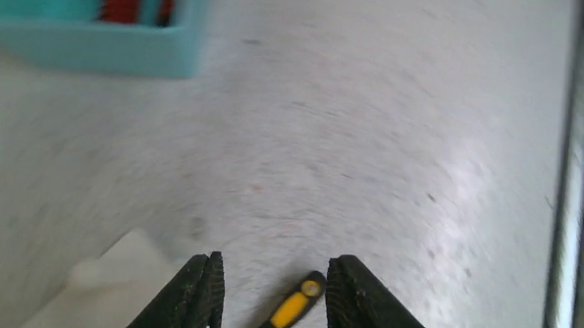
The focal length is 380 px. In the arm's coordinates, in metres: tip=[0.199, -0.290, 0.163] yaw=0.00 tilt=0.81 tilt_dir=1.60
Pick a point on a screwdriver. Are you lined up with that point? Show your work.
Screwdriver: at (299, 300)
Where the gripper would land, going straight down: (289, 284)
Error right in the image: about 0.006 m
Error up in the image: about -0.010 m
Image right, in the arm's axes = (cos(yaw), sin(yaw)) = (cos(0.00), sin(0.00)) = (1.000, 0.000)
Image up, in the arm's axes = (-sin(yaw), cos(yaw)) = (0.000, 1.000)
Move = error right * image right + error up * image up = 0.006 * (1.000, 0.000) + (-0.010) * (0.000, 1.000) = (0.006, -0.010) m
Target = tip + move = (0.199, -0.290) + (0.006, -0.010) = (0.205, -0.300) m
Length of the move = sqrt(0.006^2 + (-0.010)^2) = 0.012 m
Lined up (within 0.02 m)? 0.012 < 0.02, so yes
